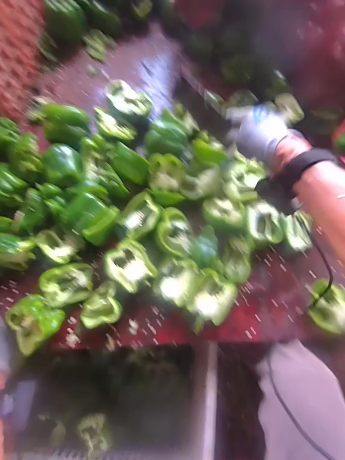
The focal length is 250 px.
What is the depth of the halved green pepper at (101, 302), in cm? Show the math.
Opposite edges: (79, 316), (121, 305)
True size ≈ 7.9 cm
Size in the image = √((121 − 79)² + (316 − 305)²) = 43 px
Distance from the camera = focal length × true size ÷ size in the image = 250 × 7.9 ÷ 43 = 45.9 cm
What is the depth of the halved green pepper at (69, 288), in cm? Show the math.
Opposite edges: (38, 285), (93, 285)
True size ≈ 10.0 cm
Size in the image = 93 − 38 = 55 px
Distance from the camera = focal length × true size ÷ size in the image = 250 × 10.0 ÷ 55 = 45.5 cm
